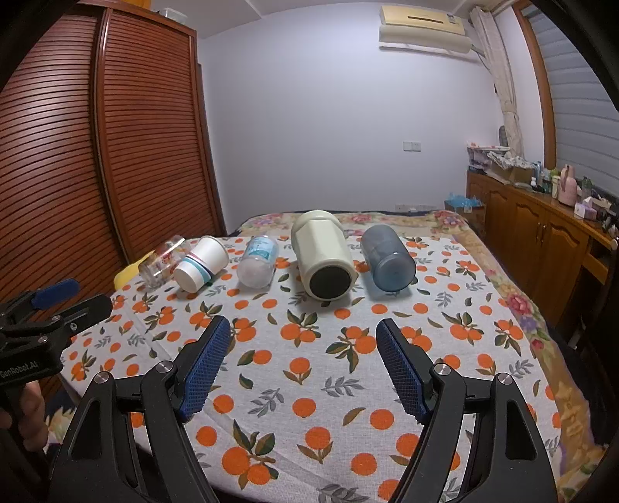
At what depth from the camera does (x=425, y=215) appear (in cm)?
133.8

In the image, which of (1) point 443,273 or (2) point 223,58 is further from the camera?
(2) point 223,58

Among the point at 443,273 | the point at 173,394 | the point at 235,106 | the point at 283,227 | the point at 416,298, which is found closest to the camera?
the point at 173,394

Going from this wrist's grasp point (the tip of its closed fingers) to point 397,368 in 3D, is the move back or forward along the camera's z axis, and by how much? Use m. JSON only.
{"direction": "back", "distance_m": 0.044}

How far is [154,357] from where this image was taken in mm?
234

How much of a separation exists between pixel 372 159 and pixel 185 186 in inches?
63.98

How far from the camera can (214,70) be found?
5.803 ft

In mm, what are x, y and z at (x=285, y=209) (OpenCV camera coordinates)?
(-178, -481, 2389)

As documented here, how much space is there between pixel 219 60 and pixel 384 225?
2.578m

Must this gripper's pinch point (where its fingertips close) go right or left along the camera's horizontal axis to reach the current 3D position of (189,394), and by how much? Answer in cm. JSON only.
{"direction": "left", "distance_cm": 4.0}

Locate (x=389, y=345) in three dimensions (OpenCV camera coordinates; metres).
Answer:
(0.039, 0.040, 0.097)

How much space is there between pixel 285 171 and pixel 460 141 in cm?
176.1

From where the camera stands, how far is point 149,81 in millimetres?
709

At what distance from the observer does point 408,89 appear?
1.607 meters

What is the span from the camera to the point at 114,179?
0.663 metres

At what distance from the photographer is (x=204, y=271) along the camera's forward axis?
1.167 feet

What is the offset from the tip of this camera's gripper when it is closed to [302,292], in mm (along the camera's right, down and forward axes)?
(-2, 15, 213)

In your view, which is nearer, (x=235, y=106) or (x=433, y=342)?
(x=433, y=342)

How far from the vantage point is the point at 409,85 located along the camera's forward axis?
5.197ft

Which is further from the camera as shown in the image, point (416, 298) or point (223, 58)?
point (223, 58)

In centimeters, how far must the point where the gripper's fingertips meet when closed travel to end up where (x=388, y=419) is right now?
12.8

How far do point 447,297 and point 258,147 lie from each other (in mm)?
2252

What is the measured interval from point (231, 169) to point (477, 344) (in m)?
2.491

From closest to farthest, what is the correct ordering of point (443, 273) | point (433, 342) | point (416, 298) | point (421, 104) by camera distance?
point (433, 342)
point (416, 298)
point (443, 273)
point (421, 104)

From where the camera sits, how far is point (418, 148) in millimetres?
1855

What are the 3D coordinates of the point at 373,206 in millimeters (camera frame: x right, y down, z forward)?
(679, -485, 2210)

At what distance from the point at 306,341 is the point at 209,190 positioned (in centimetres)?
133.5
